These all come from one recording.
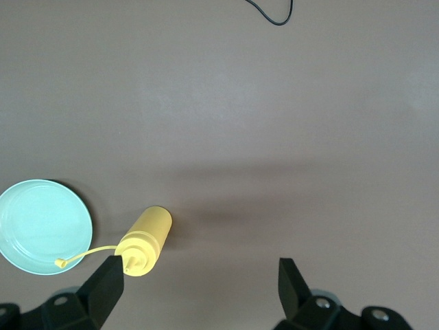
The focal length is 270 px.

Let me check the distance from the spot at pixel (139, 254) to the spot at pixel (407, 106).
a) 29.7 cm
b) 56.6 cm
b)
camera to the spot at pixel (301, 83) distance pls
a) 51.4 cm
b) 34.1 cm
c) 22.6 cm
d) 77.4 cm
a)
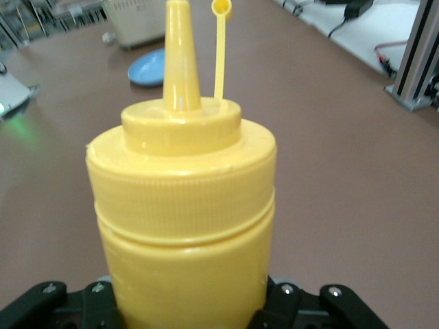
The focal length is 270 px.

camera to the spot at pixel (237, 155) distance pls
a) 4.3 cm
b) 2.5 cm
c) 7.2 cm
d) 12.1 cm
c)
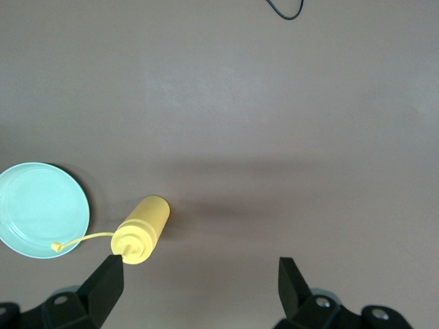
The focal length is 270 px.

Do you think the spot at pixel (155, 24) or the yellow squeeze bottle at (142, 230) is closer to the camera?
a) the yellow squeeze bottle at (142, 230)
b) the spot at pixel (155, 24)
a)
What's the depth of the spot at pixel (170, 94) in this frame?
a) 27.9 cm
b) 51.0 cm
b)
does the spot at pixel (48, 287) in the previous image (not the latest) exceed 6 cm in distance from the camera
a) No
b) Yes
b)
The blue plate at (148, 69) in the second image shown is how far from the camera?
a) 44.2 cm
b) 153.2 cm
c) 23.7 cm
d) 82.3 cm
d)
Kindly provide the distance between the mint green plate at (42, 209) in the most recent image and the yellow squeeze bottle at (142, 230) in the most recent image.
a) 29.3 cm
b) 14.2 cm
a)
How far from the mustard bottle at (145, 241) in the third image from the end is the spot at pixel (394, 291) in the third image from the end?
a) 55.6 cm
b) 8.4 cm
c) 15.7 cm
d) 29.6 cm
a)
